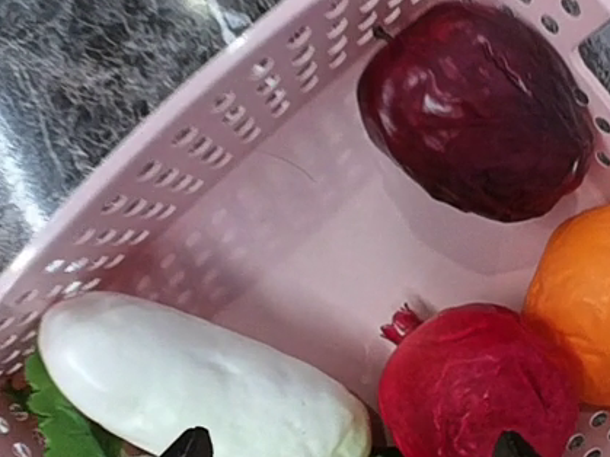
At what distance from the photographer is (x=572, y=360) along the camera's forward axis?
162 millimetres

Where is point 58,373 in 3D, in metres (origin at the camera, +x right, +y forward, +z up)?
(-0.089, 0.160, -0.052)

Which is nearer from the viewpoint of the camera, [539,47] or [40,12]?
[539,47]

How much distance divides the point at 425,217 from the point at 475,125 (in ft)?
0.239

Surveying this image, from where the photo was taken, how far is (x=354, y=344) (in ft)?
0.688

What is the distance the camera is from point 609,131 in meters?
0.168

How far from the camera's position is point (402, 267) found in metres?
0.208

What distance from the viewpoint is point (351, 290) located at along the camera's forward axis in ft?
0.686

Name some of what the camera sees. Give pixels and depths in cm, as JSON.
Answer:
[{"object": "pink basket", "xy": [262, 219], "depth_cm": 21.0}, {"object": "red pomegranate-like food", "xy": [478, 396], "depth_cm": 14.1}, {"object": "white radish", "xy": [201, 393], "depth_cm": 16.1}]

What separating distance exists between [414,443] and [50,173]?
194 millimetres

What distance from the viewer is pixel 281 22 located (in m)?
0.126

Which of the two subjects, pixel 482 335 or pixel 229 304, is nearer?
pixel 482 335

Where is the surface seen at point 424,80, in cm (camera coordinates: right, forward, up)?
(3.6, 14.2, 4.4)

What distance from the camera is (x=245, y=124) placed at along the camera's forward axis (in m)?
0.173

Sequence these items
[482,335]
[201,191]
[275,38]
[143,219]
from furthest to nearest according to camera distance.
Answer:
1. [201,191]
2. [143,219]
3. [482,335]
4. [275,38]

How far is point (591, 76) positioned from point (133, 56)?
0.195 meters

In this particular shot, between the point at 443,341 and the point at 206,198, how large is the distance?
114 mm

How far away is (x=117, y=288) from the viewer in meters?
0.210
